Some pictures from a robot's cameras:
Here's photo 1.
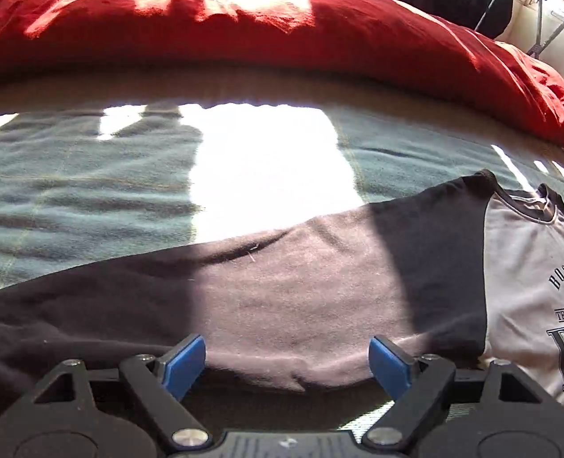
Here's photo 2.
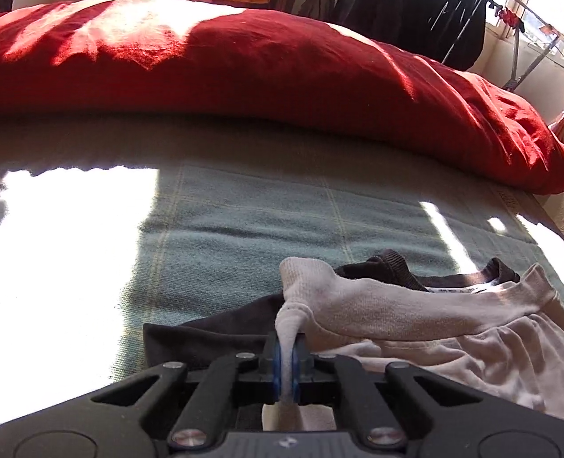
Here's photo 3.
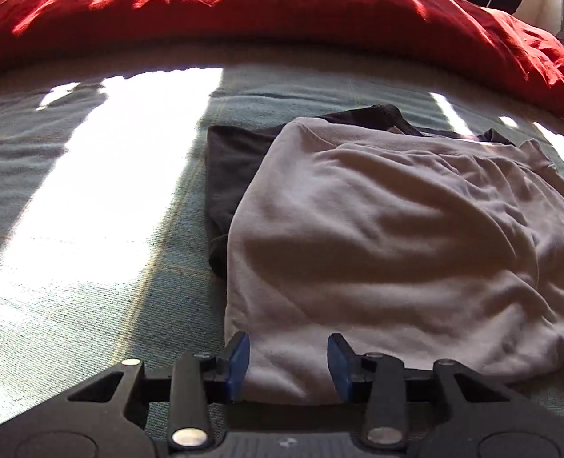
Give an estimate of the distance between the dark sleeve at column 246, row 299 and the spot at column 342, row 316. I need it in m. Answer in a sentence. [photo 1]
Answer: Going straight from the dark sleeve at column 246, row 299 to the spot at column 342, row 316 covers 0.066 m.
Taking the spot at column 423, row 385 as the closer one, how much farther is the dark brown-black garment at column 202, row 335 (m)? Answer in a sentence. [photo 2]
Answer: The extra depth of the dark brown-black garment at column 202, row 335 over the spot at column 423, row 385 is 0.106 m.
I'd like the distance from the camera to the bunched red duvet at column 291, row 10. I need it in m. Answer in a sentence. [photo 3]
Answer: The range from the camera to the bunched red duvet at column 291, row 10 is 0.475 m.
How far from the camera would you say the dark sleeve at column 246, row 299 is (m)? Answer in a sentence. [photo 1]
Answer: Measured from the camera, the dark sleeve at column 246, row 299 is 0.219 m away.
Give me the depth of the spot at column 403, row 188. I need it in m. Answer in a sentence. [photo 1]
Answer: The spot at column 403, row 188 has a depth from the camera of 0.341 m.
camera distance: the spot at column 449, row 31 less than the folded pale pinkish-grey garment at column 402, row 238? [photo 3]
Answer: No.
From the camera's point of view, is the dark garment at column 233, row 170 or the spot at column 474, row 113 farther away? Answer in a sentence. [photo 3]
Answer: Depth comparison of the spot at column 474, row 113 and the dark garment at column 233, row 170: the farther is the spot at column 474, row 113.
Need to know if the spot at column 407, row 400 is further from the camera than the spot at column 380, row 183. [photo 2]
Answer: No.
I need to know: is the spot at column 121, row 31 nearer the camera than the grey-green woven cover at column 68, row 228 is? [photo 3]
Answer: No.
